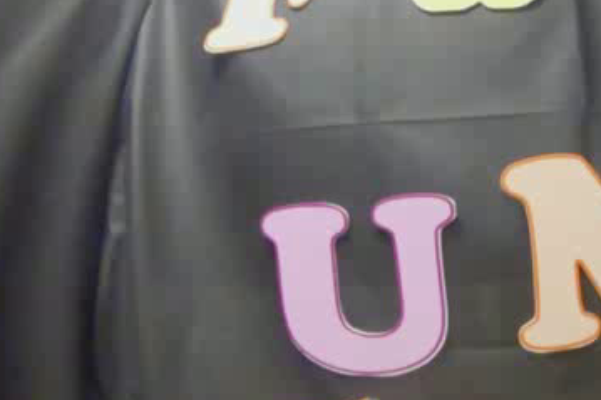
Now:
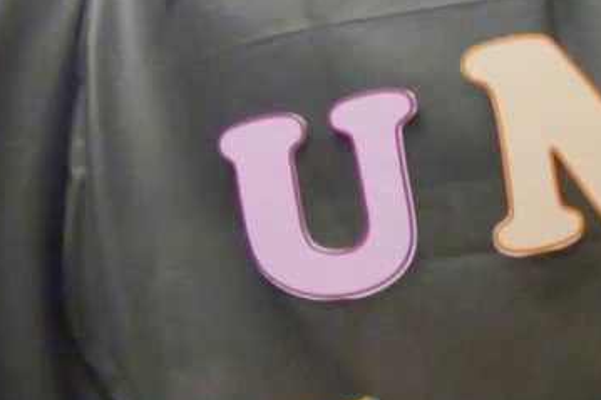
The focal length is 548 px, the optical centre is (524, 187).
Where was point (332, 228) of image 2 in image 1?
[367, 313]
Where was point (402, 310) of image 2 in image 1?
[428, 390]
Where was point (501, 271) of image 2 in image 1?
[523, 363]
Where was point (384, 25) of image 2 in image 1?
[429, 129]
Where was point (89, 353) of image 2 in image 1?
[114, 399]
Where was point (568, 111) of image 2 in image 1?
[595, 227]
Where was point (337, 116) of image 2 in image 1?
[380, 213]
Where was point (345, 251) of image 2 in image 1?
[379, 335]
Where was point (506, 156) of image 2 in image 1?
[535, 265]
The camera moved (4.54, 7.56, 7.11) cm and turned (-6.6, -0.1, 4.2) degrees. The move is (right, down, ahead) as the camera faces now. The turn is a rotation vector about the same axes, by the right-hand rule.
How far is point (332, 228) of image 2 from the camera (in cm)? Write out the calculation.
In image 1: (367, 313)
Lens distortion: too large to triangulate
Depth: about 70.3 cm
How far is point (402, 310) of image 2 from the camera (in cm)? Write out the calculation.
In image 1: (428, 390)
Lens distortion: too large to triangulate
Depth: about 69.5 cm
